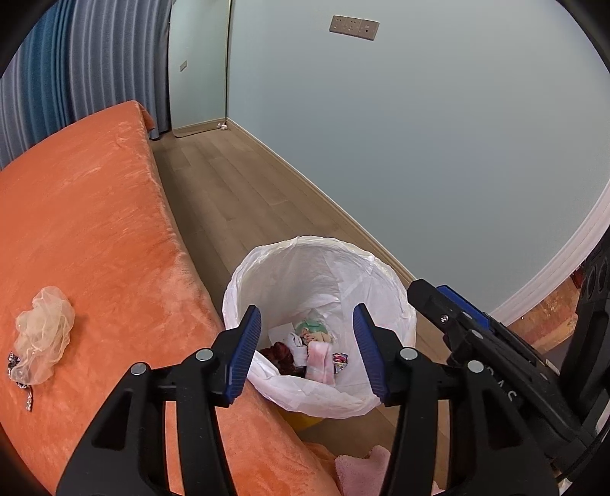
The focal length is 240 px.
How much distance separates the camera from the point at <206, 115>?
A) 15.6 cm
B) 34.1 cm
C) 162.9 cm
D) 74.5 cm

C)

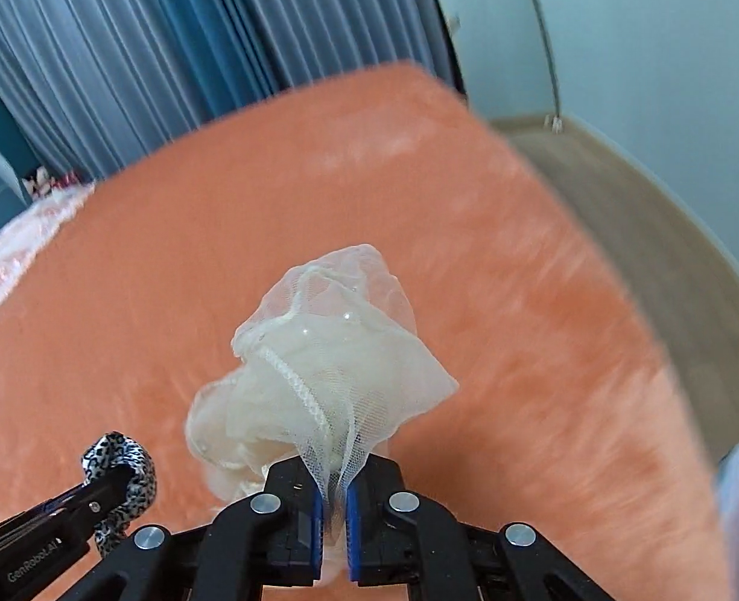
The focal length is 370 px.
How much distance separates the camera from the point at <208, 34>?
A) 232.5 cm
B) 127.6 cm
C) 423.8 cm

B)

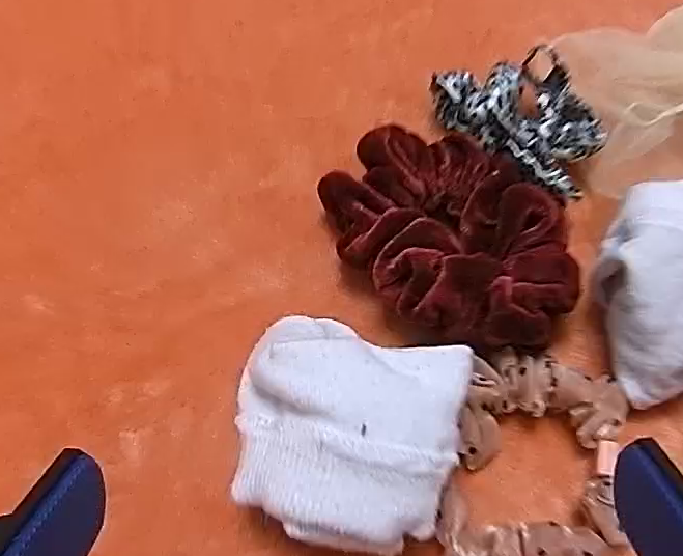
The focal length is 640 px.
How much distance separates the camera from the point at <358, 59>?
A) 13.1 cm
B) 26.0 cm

B)

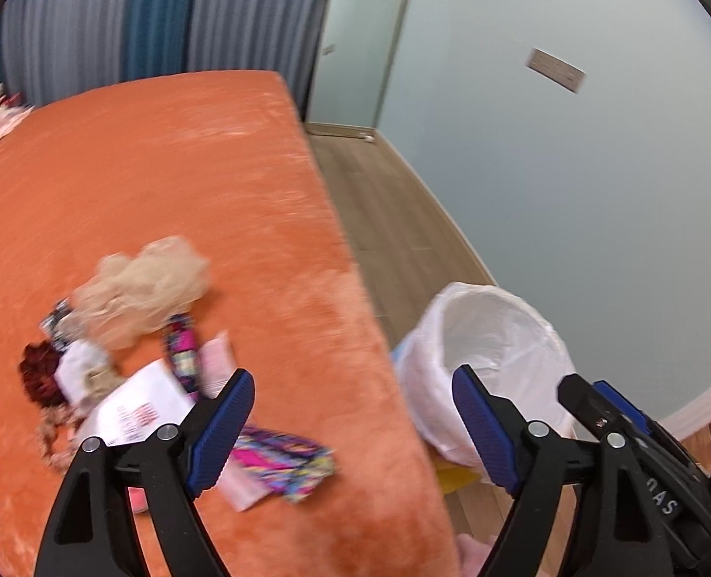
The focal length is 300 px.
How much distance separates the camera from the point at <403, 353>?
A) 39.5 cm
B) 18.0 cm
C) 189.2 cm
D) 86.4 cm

A)

